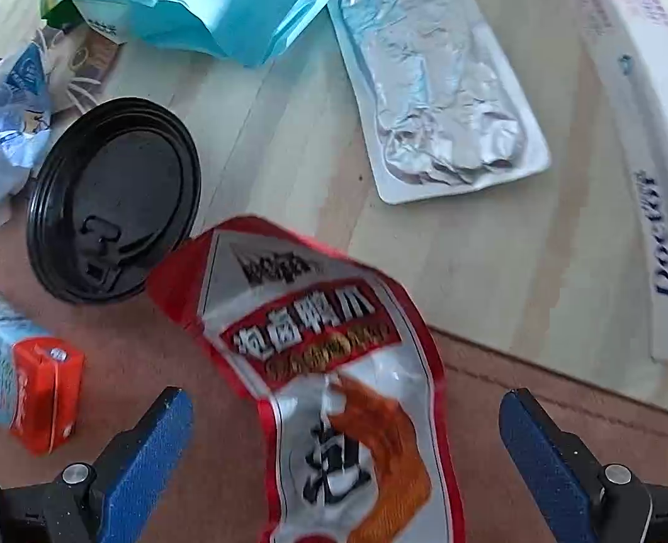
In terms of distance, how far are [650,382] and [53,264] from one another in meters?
0.288

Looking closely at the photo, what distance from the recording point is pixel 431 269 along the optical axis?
5.94 inches

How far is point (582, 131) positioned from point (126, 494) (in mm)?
211

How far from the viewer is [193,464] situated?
155 mm

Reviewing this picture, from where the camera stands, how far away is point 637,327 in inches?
5.56

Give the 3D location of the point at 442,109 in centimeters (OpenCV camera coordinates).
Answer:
(4.5, -6.8, 14.8)

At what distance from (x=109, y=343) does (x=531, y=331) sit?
0.621 feet

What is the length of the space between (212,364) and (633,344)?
19.3cm

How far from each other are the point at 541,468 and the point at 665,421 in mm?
144

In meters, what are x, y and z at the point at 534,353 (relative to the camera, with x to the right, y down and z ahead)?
(0.084, 0.034, 0.146)

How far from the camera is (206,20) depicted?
0.435 ft

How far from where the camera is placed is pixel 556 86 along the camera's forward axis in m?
0.147

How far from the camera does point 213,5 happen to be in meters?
0.132

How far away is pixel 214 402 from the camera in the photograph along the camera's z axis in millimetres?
154

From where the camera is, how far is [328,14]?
15.8 cm

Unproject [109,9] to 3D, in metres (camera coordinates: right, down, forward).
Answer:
(-0.105, -0.122, 0.128)

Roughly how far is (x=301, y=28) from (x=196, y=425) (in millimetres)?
178

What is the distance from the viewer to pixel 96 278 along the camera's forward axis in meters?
0.147
